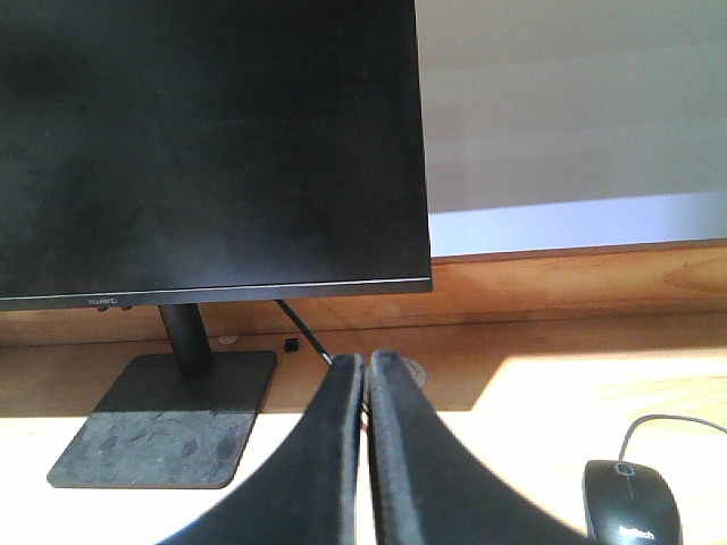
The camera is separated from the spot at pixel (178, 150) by 398 millimeters.
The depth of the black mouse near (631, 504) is 379 millimeters.
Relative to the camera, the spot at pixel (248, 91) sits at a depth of 375 millimeters.
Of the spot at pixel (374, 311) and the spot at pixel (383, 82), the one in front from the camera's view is the spot at pixel (383, 82).
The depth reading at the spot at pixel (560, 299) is 608 millimeters.
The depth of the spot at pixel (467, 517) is 63 millimeters.
